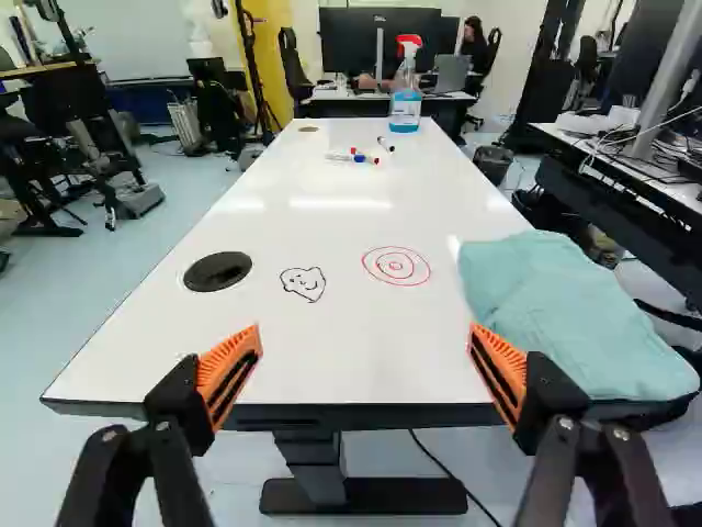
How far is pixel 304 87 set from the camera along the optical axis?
8.068 feet

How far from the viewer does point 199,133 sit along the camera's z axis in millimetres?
3338

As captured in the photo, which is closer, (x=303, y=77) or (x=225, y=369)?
(x=225, y=369)

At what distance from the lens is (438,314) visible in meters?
0.272

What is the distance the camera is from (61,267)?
1.565 meters

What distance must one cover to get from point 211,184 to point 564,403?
299.3cm

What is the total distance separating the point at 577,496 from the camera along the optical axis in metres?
0.744

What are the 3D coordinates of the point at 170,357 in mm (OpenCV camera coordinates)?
(-156, 69, 214)

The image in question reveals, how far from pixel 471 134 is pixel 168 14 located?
4472 mm

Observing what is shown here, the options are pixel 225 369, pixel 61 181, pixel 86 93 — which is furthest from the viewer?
pixel 61 181

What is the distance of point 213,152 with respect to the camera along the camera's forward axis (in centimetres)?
334.5

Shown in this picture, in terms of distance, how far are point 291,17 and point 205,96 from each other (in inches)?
78.51

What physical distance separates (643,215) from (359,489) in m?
1.050

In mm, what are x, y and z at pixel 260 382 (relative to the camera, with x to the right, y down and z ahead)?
(-80, 87, 209)

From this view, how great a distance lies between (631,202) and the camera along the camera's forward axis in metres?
0.662

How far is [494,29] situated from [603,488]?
5206 mm

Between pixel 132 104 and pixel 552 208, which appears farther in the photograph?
pixel 132 104

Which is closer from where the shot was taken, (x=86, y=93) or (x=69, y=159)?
(x=86, y=93)

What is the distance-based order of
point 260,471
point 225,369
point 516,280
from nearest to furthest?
point 225,369, point 516,280, point 260,471

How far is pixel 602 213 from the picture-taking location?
76.6 cm

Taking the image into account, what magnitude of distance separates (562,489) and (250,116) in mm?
4634

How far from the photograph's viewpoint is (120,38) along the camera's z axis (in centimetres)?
343.4

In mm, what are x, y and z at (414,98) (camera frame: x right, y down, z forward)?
(181, -592, 881)
